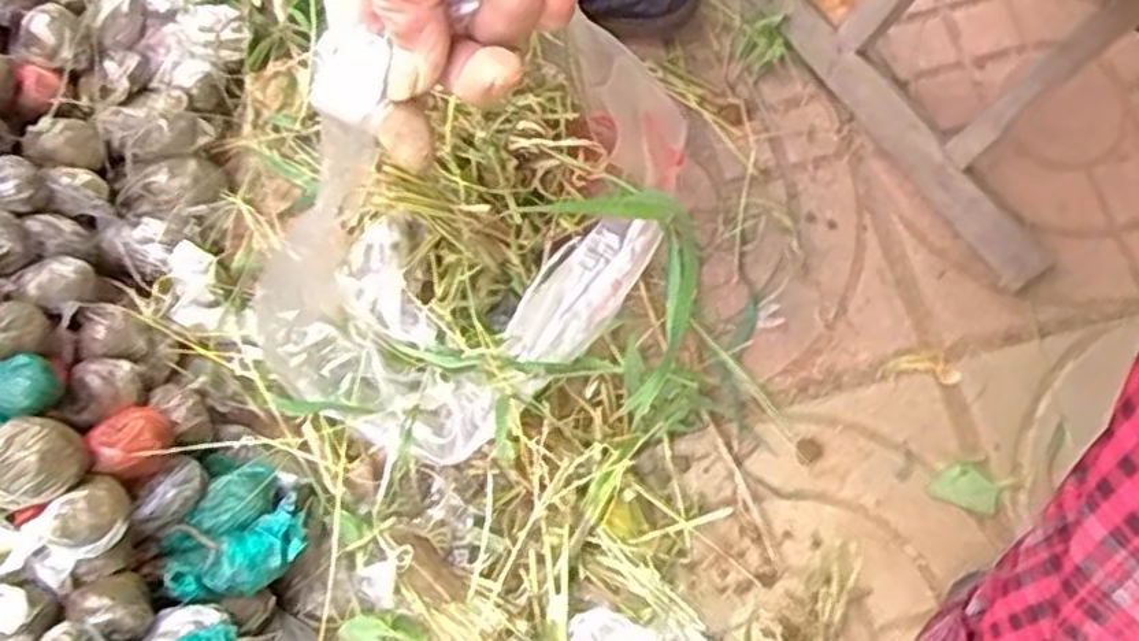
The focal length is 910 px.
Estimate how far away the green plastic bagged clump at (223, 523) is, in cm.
53.4
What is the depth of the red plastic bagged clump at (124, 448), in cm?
50.5
